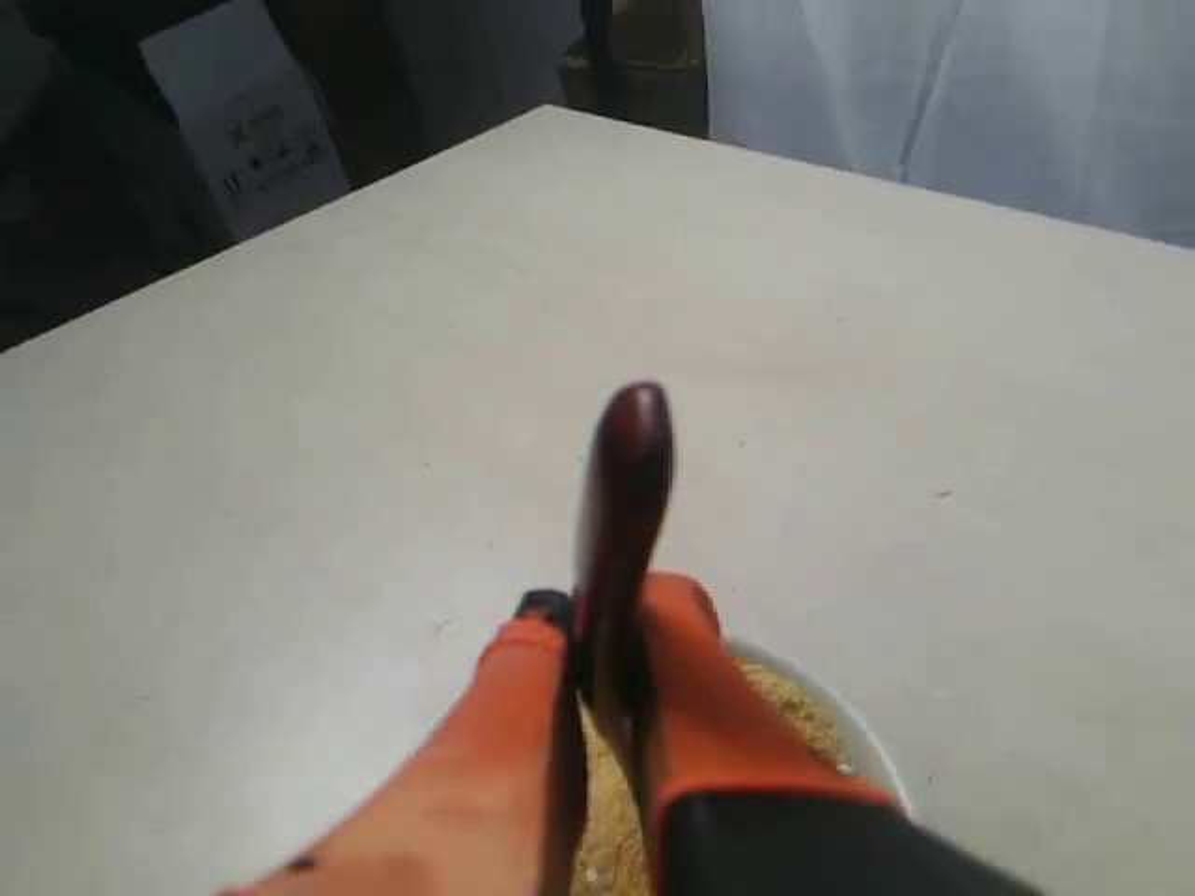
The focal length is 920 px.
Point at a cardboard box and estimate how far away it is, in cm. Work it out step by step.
Pixel: (243, 101)
Opposite edges: (187, 145), (311, 84)
Apparent size = sqrt((311 - 187)^2 + (145 - 84)^2) = 138 px
Physical size: about 20.9 cm
Distance from the camera = focal length * physical size / apparent size = 920 * 20.9 / 138 = 139.3 cm
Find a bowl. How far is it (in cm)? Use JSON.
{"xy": [869, 756], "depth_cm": 22.7}
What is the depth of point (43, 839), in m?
0.302
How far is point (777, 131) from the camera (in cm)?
77.5
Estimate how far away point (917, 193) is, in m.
0.577
